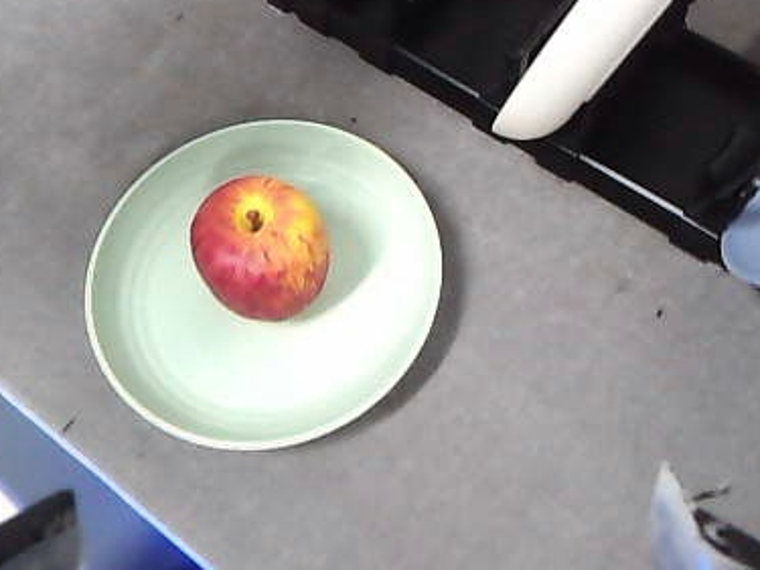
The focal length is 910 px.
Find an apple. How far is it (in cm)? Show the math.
Position in the image: (262, 250)
Edge pixels: (210, 195), (313, 298)
Size in the image = sqrt((313 - 210)^2 + (298 - 195)^2) = 146 px
True size ≈ 7.5 cm
Distance = focal length * true size / size in the image = 910 * 7.5 / 146 = 46.7 cm
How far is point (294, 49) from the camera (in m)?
0.585
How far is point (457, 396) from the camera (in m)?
0.491
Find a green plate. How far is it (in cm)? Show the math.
Position in the image: (221, 378)
Edge pixels: (86, 286), (438, 286)
Size in the image = 438 - 86 = 352 px
True size ≈ 19.6 cm
Distance = focal length * true size / size in the image = 910 * 19.6 / 352 = 50.7 cm
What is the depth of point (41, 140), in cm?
58.0
